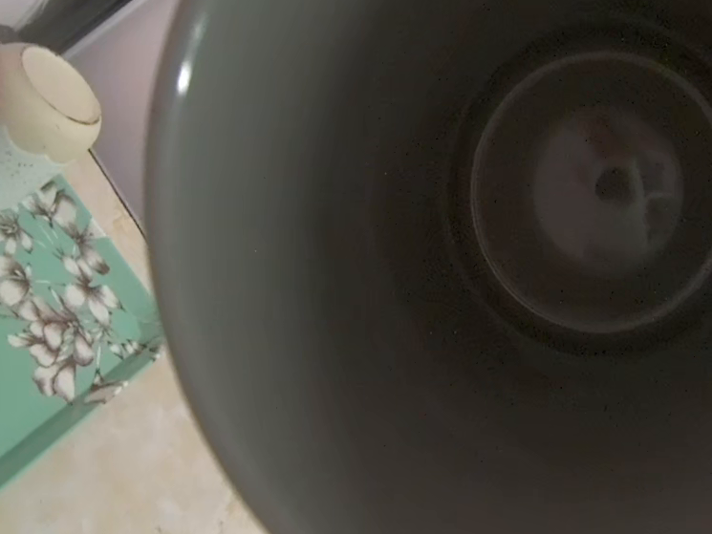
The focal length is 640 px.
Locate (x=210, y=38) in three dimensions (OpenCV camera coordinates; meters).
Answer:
(-0.012, -0.019, 0.060)

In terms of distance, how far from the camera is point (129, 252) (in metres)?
0.671

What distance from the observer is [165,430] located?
596 mm

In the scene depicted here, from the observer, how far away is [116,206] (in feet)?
2.280

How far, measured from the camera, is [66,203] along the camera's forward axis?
24.62 inches

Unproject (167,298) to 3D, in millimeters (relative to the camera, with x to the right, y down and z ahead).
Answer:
(-16, 2, 62)

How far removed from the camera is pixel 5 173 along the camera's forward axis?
1.750ft

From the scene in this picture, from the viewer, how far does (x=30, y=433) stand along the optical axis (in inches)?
19.35

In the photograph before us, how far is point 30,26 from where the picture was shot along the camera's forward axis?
75.0 centimetres

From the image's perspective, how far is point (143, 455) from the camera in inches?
22.19

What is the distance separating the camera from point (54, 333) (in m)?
0.549
